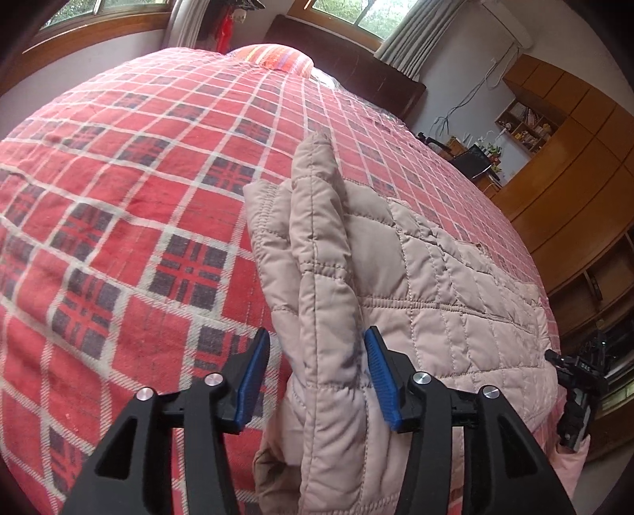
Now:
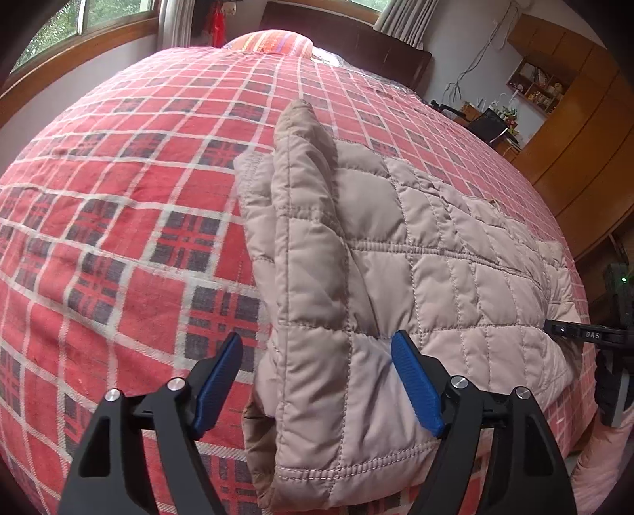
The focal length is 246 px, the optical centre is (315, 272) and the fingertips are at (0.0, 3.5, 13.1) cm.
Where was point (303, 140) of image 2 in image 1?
[327, 184]
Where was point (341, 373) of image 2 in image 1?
[361, 427]
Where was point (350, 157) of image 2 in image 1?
[360, 202]
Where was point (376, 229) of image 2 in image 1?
[381, 285]
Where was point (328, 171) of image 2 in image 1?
[344, 217]
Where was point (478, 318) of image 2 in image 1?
[468, 366]
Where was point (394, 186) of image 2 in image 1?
[399, 236]
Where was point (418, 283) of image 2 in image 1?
[417, 336]
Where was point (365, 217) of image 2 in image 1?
[373, 272]
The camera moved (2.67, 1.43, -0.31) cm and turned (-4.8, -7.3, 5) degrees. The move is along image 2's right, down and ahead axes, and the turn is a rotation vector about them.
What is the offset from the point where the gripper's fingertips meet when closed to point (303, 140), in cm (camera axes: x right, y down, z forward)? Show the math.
Match in image 1: (327, 184)
Lens distortion: significant, but it mostly cancels in the depth
With the camera's turn undone = (327, 184) rotated by (4.8, 7.3, -5) degrees = (351, 157)
Disparity in x = 351 − 303 = 48 px
Pixels from centre = 351 − 315 = 36 px
Depth = (focal length × move right − pixels from centre × move ahead) / disparity = (246 × 2.67 − 36 × (-0.31)) / 48 = (656.82 − (-11.16)) / 48 = 667.98 / 48 = 13.9 cm
Right of the camera ≈ -0.7 cm
Down from the camera ≈ -8.3 cm
From the fingertips = (right, down, depth) − fingertips = (-0.7, -8.3, 13.9) − (0.0, 3.5, 13.1) = (-0.7, -11.8, 0.8) cm
Between the fingers? no
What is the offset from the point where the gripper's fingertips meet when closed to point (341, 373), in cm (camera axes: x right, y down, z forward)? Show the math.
Match in image 1: (361, 427)
Lens distortion: too large to triangulate
Depth ≈ 9.6 cm
Right of the camera ≈ 1.1 cm
Down from the camera ≈ 4.2 cm
From the fingertips = (right, down, depth) − fingertips = (1.1, 4.2, 9.6) − (0.0, 3.5, 13.1) = (1.1, 0.7, -3.5) cm
Between the fingers? maybe
